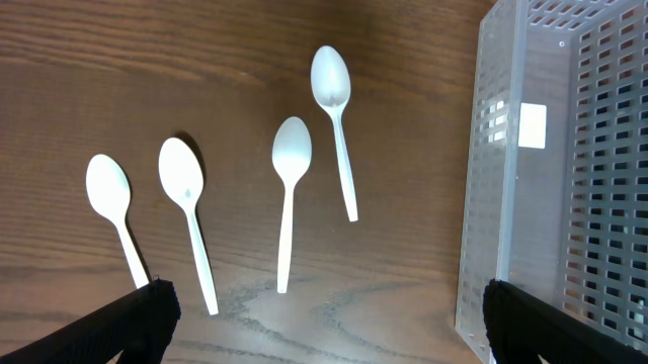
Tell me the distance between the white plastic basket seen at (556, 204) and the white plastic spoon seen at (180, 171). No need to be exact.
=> approximately 373 mm
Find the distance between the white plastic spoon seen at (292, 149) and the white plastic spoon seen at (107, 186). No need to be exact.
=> approximately 175 mm
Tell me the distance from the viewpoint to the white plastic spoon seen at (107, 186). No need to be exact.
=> approximately 303 mm
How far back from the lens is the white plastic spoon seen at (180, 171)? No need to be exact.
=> approximately 305 mm
